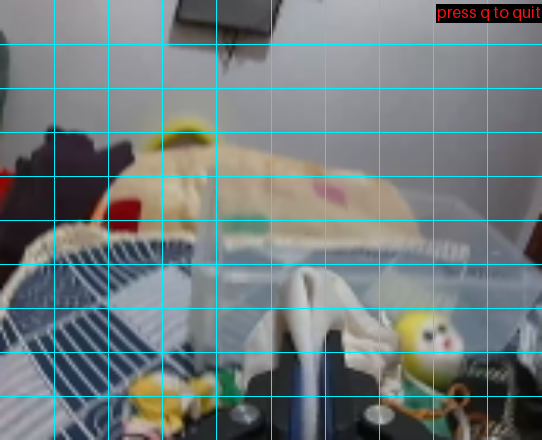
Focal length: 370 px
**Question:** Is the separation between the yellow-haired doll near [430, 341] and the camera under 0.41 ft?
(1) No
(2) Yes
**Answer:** 1

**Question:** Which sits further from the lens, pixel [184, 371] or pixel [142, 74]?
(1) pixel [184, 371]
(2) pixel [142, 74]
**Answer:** 2

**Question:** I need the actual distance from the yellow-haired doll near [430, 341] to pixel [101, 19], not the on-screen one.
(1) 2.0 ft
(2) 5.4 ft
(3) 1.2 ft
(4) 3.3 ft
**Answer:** 2

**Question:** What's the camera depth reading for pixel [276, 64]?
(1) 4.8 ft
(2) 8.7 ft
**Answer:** 1

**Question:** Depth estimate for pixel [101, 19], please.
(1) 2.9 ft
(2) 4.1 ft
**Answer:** 2

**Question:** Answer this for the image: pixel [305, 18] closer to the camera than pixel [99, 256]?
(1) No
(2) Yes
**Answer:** 1

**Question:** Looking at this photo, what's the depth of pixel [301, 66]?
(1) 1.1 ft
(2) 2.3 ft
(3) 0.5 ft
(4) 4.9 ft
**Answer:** 4

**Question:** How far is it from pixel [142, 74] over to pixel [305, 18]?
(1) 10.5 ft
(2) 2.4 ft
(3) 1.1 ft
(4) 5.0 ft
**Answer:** 2

